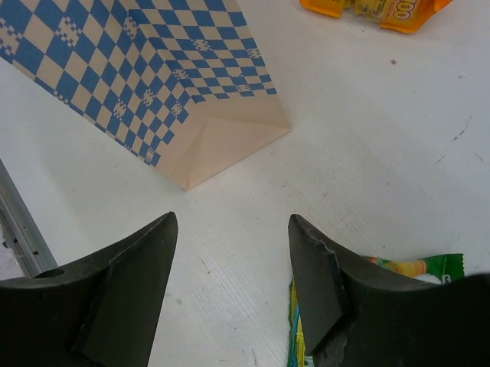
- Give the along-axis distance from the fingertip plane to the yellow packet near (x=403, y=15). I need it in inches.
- approximately 11.1 in
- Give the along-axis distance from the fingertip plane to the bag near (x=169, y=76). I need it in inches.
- approximately 5.5 in
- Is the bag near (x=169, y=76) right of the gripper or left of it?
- left
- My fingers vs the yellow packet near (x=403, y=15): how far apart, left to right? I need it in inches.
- 7.2 in right
